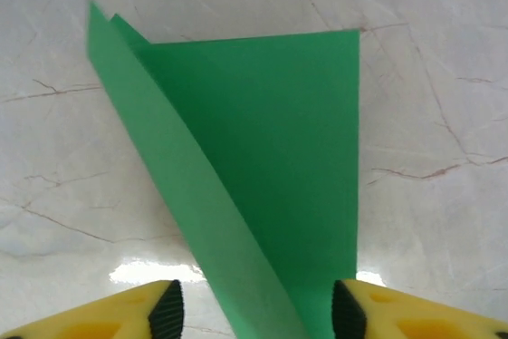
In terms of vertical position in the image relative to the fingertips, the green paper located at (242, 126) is further up.
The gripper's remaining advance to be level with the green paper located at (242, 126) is 1.5 inches.
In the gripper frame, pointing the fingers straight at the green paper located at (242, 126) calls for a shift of 0.2 inches to the left and 1.3 inches up.
